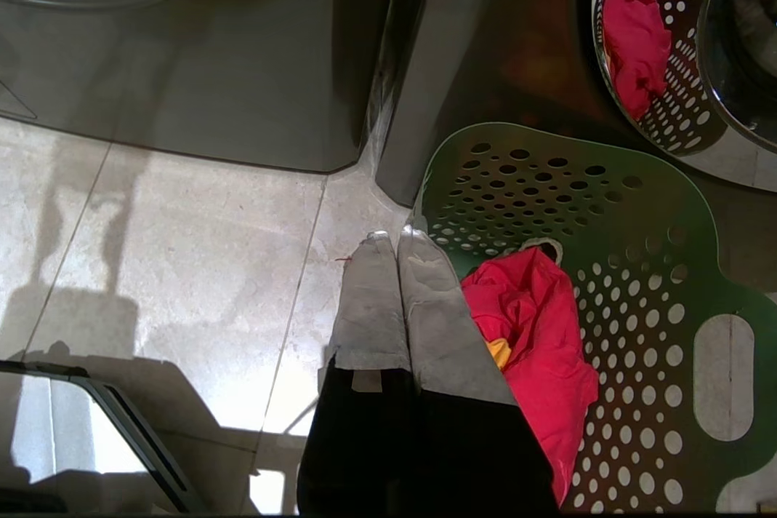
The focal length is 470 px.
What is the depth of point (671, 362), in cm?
42.1
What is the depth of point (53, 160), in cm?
70.1
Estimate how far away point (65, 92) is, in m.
0.590
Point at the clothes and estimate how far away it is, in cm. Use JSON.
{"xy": [536, 343], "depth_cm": 49.2}
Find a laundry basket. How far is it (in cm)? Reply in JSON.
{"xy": [617, 217], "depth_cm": 50.9}
